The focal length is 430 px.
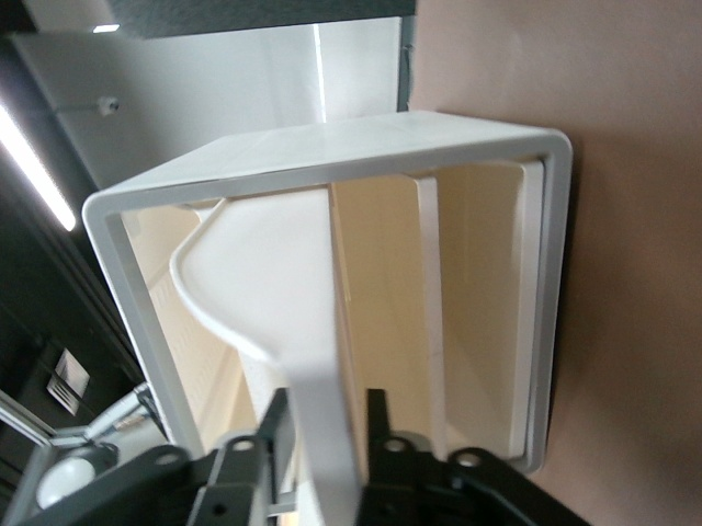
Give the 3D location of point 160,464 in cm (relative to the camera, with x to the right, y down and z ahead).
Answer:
(-4.9, 5.0, 10.7)

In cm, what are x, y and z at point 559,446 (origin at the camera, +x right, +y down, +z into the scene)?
(15.7, 13.6, 32.1)

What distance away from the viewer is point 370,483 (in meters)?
0.10

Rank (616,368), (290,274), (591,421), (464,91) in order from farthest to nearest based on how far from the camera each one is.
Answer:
(464,91) > (591,421) > (616,368) > (290,274)

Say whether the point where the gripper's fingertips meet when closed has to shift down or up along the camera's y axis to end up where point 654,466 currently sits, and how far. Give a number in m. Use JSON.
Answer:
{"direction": "down", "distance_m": 0.042}

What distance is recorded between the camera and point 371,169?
0.807ft

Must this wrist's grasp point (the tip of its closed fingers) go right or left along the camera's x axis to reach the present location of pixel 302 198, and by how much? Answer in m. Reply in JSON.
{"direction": "left", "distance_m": 0.022}

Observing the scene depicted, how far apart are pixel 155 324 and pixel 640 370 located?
0.29 metres

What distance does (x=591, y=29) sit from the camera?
0.23m

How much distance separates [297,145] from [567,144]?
0.21 meters

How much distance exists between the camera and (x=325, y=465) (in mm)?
139

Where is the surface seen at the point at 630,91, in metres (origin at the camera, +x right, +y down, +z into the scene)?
(0.138, -0.088, 0.210)

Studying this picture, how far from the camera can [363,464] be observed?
0.497 feet

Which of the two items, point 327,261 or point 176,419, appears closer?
point 327,261

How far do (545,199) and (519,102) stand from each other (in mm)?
107

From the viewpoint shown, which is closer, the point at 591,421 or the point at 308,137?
the point at 591,421

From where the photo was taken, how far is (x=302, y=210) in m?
0.25

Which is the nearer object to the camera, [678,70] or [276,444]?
[276,444]

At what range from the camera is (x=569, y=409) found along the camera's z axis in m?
0.30

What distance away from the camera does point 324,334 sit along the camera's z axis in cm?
14.0

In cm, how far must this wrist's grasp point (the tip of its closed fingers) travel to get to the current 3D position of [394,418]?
22.2

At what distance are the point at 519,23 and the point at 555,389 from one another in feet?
0.91

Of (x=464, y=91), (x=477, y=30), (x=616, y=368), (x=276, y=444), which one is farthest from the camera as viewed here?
(x=464, y=91)

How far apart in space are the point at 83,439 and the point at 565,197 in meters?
0.76

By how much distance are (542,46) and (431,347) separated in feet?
0.73

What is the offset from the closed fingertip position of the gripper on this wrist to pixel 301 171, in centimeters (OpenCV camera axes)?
(-2.0, -11.8, 8.1)

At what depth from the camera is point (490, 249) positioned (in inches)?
13.01
